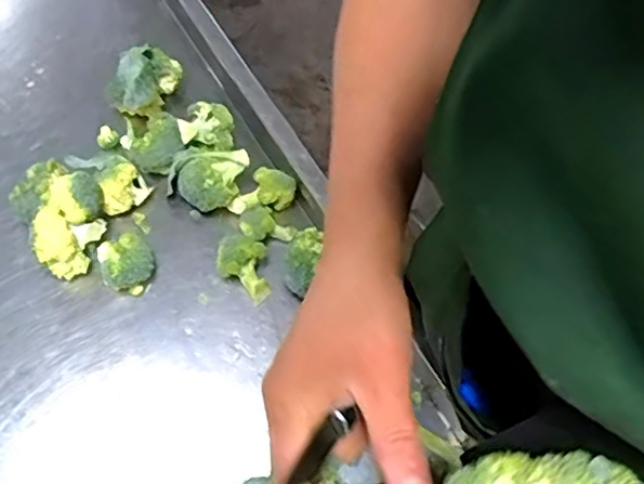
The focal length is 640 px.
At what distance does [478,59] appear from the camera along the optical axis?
226 millimetres

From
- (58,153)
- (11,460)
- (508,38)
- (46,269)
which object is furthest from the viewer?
(58,153)

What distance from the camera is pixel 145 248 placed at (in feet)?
1.76

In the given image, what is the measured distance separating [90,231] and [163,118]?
0.422 ft

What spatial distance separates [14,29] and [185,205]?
287 millimetres

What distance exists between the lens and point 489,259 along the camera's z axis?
249mm

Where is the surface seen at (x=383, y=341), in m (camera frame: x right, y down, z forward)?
(0.028, 0.046, 0.303)

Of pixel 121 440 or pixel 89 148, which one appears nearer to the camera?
pixel 121 440

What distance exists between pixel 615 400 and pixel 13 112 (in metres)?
0.58

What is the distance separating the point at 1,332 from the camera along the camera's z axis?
0.52 meters

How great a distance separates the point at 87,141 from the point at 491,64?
503 mm

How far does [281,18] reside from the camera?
1.66 m

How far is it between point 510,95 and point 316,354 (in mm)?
149

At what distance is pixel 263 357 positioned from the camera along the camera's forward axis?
1.764ft

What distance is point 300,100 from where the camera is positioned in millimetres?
1631

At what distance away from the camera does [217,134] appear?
0.59 meters

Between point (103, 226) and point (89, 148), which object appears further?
point (89, 148)

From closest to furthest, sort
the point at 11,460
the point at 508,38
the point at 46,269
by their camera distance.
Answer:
the point at 508,38
the point at 11,460
the point at 46,269

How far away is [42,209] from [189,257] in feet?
0.43

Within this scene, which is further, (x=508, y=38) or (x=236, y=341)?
(x=236, y=341)

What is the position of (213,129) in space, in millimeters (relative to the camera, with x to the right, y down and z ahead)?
(-103, -107, 590)

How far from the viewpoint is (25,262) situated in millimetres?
550

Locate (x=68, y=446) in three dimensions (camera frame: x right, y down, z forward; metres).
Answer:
(-0.198, 0.159, 0.493)
